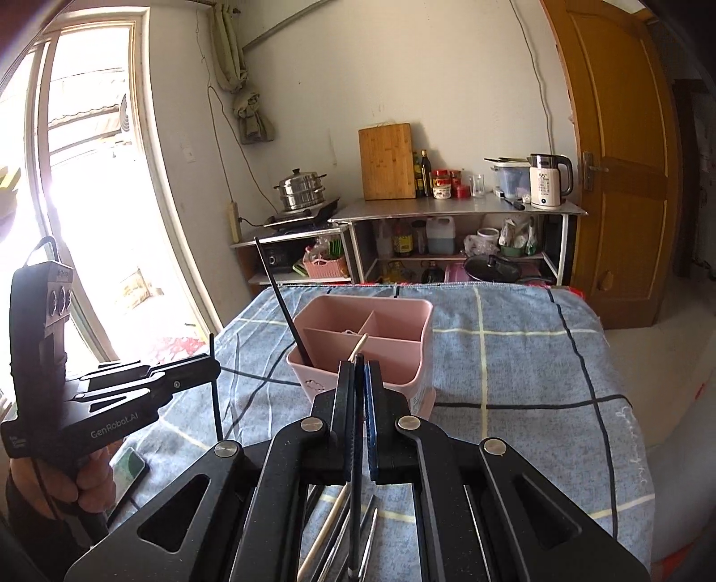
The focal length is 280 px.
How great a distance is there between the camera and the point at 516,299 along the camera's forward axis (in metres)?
0.467

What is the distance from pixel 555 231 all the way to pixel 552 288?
988 millimetres

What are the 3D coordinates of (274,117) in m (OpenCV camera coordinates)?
(-0.525, -1.182, 1.443)

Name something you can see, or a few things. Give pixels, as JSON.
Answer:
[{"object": "phone", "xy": [130, 466]}]

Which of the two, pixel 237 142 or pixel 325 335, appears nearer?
pixel 325 335

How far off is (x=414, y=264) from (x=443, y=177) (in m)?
0.549

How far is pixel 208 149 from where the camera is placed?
119.7 centimetres

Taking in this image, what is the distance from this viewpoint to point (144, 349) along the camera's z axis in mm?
1909

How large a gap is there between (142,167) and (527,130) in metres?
2.044

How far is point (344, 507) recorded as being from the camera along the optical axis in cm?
22.3

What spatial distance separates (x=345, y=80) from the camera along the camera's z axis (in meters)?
1.226

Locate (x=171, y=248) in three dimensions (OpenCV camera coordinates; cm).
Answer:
(-96.2, -27.1, 118.2)

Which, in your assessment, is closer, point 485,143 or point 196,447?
point 196,447

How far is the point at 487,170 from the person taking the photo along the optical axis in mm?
1265

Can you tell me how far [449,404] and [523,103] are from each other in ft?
5.172

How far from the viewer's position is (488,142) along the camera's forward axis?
118.4 cm

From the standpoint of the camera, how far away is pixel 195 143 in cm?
110.9
